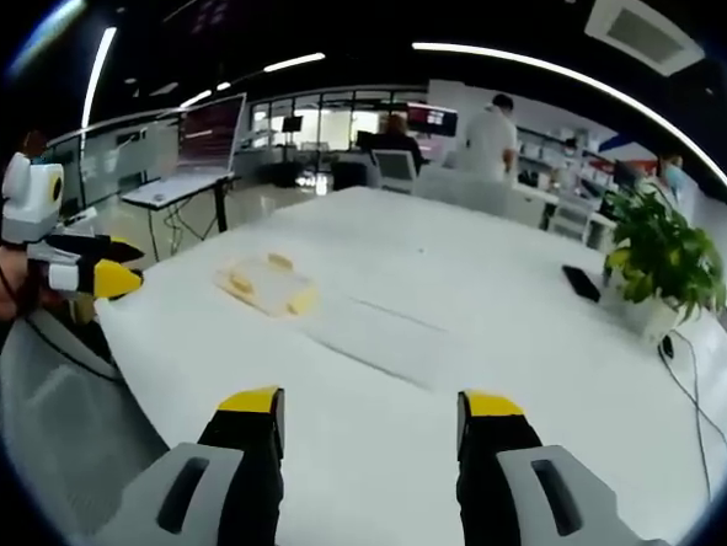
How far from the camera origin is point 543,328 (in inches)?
14.38

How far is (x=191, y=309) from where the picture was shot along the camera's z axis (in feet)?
1.163

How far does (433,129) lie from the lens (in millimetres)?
2869

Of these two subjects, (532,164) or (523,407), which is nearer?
(523,407)

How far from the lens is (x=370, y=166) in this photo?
4354mm

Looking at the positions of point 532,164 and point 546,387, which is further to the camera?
point 532,164

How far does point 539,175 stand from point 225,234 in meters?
5.442

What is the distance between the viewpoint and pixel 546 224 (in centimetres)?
239.8

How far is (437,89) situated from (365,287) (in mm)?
5753

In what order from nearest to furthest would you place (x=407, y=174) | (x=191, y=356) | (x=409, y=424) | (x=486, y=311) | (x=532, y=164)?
1. (x=409, y=424)
2. (x=191, y=356)
3. (x=486, y=311)
4. (x=407, y=174)
5. (x=532, y=164)

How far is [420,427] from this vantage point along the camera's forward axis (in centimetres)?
22.5

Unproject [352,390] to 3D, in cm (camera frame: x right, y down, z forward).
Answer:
(-1.2, 12.8, 26.5)

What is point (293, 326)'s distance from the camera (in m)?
0.348

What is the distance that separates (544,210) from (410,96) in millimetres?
3886

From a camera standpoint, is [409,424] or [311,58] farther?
[311,58]

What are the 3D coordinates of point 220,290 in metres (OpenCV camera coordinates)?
(-0.249, 0.030, 0.407)

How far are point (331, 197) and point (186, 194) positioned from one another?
1.963ft

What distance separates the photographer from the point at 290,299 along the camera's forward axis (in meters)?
0.401

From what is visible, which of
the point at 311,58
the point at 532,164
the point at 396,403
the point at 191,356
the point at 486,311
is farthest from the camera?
the point at 532,164

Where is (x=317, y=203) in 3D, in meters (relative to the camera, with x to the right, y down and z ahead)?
(-0.167, -0.256, 0.928)

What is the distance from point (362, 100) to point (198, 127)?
17.055 ft

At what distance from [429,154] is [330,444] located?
341.4 centimetres

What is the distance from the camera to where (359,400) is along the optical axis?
9.99 inches
